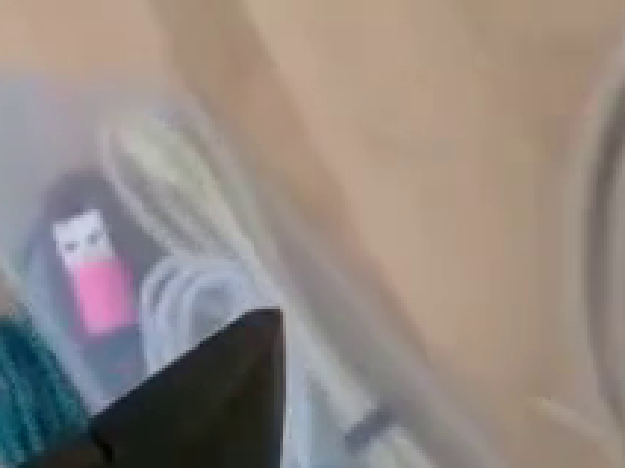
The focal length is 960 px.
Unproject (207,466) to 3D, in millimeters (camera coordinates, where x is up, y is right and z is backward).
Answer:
(-18, -8, -74)

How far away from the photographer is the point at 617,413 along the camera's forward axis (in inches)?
6.97

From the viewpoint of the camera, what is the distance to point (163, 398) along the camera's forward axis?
81 mm

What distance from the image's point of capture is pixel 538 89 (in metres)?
0.178

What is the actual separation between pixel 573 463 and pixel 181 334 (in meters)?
0.091

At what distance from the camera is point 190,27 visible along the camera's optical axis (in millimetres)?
236

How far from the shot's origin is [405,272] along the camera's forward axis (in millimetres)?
204

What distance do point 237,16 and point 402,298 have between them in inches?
3.07

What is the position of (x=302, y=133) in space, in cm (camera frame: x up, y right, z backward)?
(2.3, -0.2, -21.7)

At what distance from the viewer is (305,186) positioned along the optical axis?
219mm

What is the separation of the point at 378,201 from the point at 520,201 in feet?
0.112

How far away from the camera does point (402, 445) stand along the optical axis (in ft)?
0.689

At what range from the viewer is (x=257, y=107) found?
22.5 centimetres

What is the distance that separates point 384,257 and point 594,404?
0.176 feet

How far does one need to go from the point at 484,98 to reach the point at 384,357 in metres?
0.062

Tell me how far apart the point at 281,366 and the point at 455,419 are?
106mm

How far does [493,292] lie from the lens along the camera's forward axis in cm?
19.1

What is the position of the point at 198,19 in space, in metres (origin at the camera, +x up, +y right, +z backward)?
(0.053, -0.027, -0.233)
